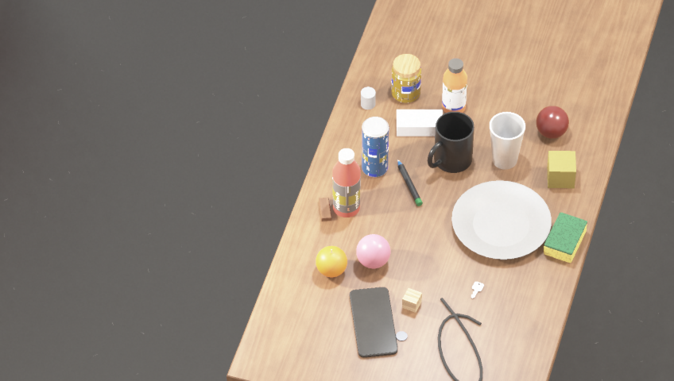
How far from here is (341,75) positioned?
6.437 m

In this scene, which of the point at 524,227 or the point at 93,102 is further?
the point at 93,102

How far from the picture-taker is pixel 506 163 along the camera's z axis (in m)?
5.026

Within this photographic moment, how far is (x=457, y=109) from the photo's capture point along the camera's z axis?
16.797 ft

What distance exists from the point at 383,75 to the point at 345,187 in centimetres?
39.2

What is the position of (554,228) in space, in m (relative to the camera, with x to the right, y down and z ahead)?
(0.425, 0.075, 4.909)

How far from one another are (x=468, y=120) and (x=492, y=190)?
14.9 centimetres

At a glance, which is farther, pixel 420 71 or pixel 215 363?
pixel 215 363

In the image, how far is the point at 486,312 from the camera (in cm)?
482.5

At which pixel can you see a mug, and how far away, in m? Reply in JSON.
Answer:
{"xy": [452, 143], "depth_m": 4.965}

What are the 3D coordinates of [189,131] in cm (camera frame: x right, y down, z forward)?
(-37.1, -14.9, 632.2)

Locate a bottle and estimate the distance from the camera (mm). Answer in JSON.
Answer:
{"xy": [455, 86], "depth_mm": 5062}

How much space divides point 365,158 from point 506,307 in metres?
0.429

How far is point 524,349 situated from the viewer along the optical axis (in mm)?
4770

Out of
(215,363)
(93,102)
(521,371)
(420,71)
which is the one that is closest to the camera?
(521,371)

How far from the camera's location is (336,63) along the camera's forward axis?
6460mm

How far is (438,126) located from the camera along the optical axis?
16.434 ft

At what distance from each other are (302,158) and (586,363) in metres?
0.914

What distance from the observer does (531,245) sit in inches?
193.13
